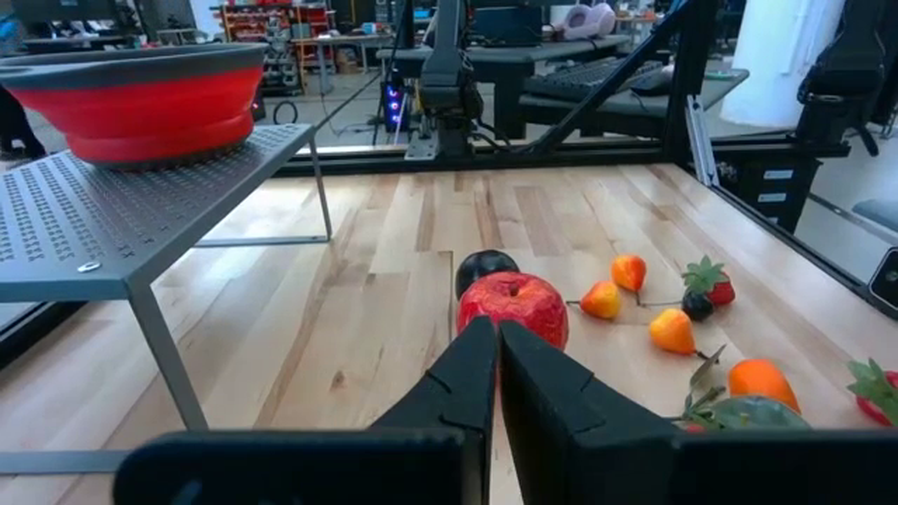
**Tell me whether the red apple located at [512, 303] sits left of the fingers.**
No.

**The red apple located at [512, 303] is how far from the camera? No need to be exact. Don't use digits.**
Three hundred six millimetres.

